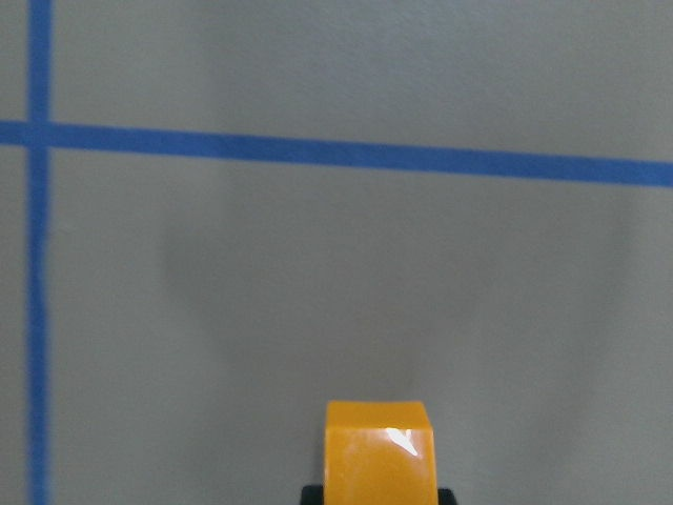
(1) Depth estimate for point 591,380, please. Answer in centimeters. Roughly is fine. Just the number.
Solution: 20
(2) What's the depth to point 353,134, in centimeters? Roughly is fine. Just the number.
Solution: 20
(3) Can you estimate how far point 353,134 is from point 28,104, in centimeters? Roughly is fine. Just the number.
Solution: 13
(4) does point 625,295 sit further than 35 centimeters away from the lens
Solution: no
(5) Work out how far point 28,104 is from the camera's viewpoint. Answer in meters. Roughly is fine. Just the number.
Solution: 0.20
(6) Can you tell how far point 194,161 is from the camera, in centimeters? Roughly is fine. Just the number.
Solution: 20
